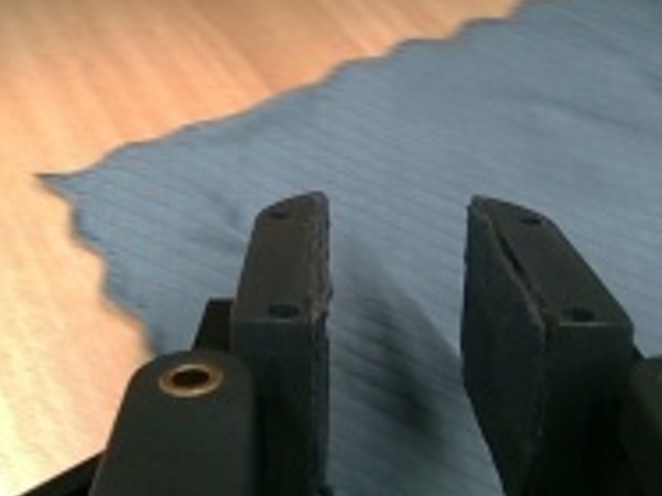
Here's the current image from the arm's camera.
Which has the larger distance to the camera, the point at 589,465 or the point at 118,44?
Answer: point at 118,44
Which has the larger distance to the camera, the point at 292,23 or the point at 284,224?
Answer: point at 292,23
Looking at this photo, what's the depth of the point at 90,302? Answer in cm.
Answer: 12.1
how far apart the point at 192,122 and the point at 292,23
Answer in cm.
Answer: 3.1
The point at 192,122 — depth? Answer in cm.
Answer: 13.9
